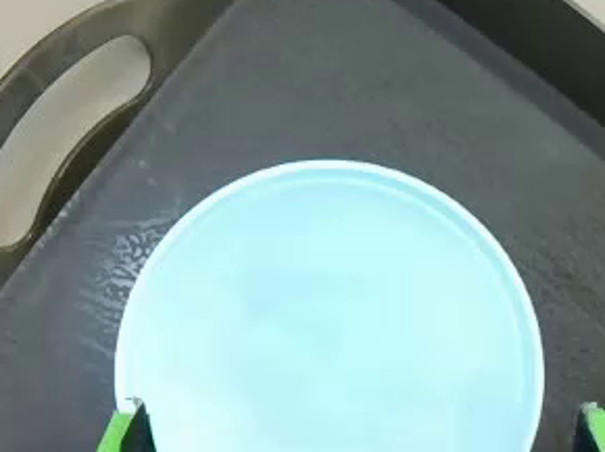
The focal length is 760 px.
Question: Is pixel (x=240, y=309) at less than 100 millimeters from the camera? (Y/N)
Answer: N

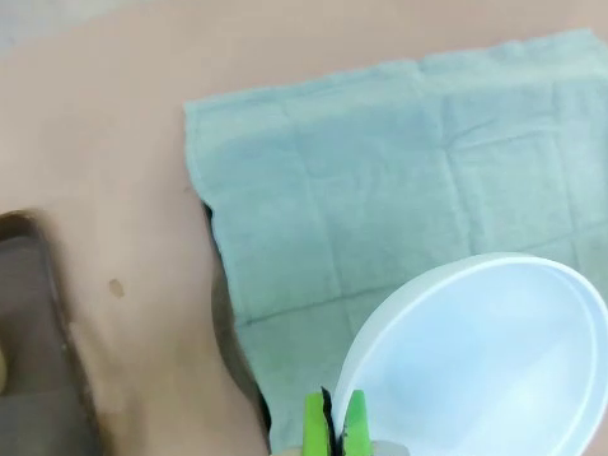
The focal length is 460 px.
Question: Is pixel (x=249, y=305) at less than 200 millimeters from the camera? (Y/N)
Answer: N

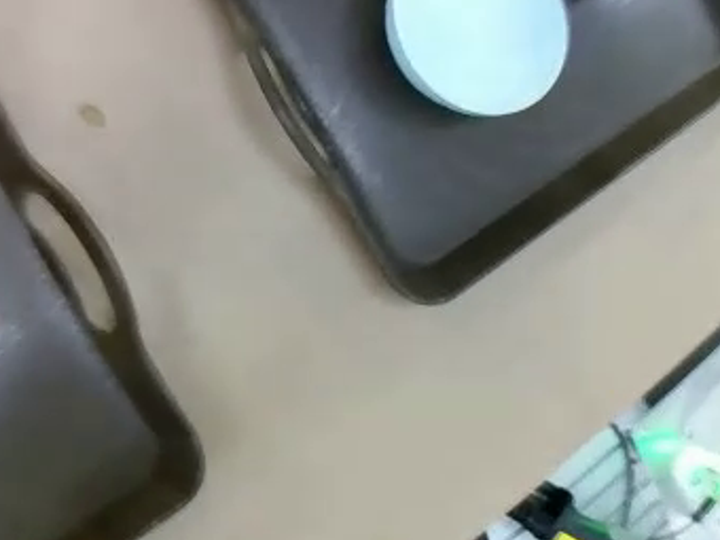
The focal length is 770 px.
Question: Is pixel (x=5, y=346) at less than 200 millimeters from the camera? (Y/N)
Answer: N

